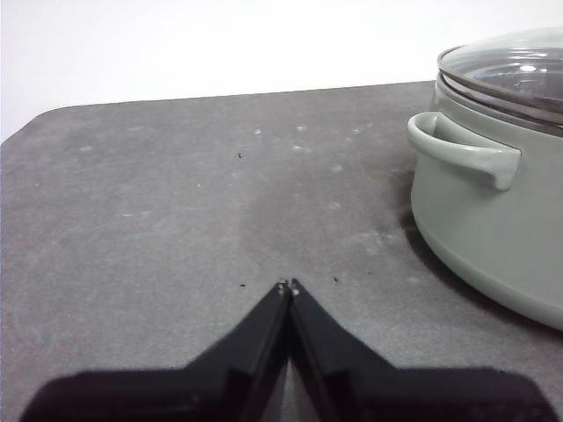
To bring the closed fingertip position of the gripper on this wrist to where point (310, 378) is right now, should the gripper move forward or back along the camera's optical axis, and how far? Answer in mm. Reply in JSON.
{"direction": "back", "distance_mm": 48}

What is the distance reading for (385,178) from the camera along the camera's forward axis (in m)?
0.444

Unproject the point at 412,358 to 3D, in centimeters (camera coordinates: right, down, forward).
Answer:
(7.6, 9.0, 24.7)

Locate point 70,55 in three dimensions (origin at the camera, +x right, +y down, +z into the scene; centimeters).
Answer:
(-36.8, -26.5, 68.1)

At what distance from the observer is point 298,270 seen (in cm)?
32.0

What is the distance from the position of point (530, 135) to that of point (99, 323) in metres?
0.290

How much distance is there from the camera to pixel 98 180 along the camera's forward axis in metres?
0.463

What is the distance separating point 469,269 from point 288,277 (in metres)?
0.129

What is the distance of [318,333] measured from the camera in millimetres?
92

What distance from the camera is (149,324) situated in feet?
0.905

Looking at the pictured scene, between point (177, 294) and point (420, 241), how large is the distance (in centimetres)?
20.5

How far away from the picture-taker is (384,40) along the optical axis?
737 millimetres

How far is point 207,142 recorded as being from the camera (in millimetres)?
552

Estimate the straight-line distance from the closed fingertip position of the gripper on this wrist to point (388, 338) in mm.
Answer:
154

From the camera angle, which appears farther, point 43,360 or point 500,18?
point 500,18

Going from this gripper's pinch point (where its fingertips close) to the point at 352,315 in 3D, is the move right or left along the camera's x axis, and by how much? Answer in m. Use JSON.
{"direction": "right", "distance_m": 0.045}

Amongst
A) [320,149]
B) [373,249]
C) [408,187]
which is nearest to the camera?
[373,249]

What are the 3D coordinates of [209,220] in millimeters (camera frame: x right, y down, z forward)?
(-75, 8, 385)

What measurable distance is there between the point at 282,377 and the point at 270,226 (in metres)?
0.258

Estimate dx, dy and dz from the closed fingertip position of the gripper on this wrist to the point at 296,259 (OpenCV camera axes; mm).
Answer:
(7, 13, 198)

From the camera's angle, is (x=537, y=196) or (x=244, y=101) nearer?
(x=537, y=196)

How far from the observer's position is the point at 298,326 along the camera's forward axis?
0.098 metres

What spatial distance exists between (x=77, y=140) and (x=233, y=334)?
57.6cm

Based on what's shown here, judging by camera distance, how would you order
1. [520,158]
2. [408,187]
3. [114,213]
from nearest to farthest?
1. [520,158]
2. [114,213]
3. [408,187]

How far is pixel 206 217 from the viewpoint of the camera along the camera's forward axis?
390 mm

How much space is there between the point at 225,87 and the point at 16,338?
0.576 m
